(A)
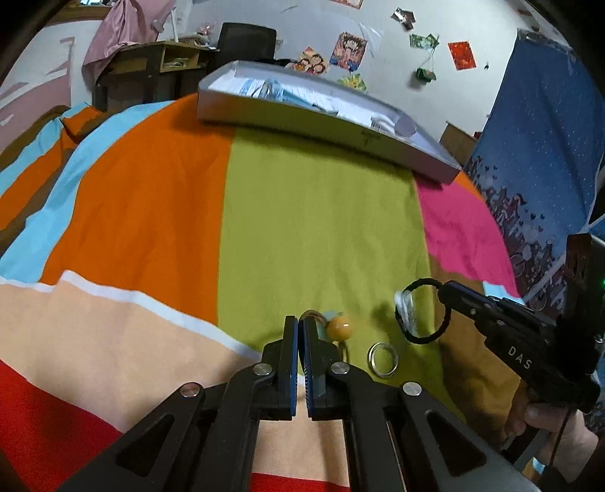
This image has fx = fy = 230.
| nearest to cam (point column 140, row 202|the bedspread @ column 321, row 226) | point column 140, row 202 |
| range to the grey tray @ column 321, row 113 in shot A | 7.2 inches |
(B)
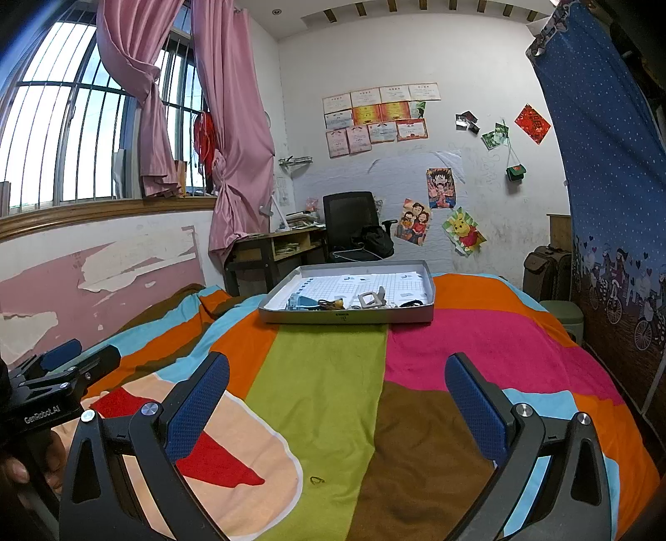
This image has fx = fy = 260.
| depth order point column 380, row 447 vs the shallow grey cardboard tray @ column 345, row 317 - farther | the shallow grey cardboard tray @ column 345, row 317 |
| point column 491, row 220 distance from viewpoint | 74.3 inches |
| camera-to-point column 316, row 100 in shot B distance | 82.2 inches |
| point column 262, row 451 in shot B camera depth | 10.3 inches |
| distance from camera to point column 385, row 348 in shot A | 6.8 inches |
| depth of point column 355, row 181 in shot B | 86.2 inches |
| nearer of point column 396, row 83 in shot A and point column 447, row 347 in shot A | point column 447, row 347 in shot A |
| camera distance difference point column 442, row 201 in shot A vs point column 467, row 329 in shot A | 2.7 inches |
